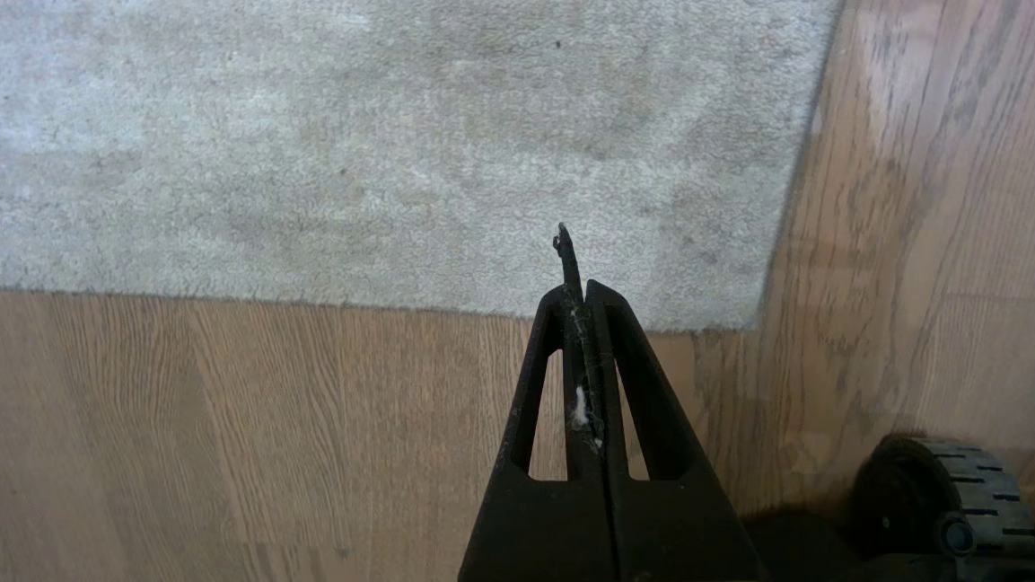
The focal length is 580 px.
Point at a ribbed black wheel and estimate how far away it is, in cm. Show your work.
Pixel: (928, 477)
Endpoints: (853, 493), (1020, 497)
Span in the image = √((1020 - 853)² + (497 - 493)²) = 167 px
Actual span ≈ 13.4 cm
Distance from the camera = focal length × actual span / span in the image = 580 × 13.4 / 167 = 46.5 cm
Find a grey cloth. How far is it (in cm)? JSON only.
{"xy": [290, 149], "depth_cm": 42.9}
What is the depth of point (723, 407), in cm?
52.4
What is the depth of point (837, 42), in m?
0.397
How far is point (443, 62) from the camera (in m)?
0.401
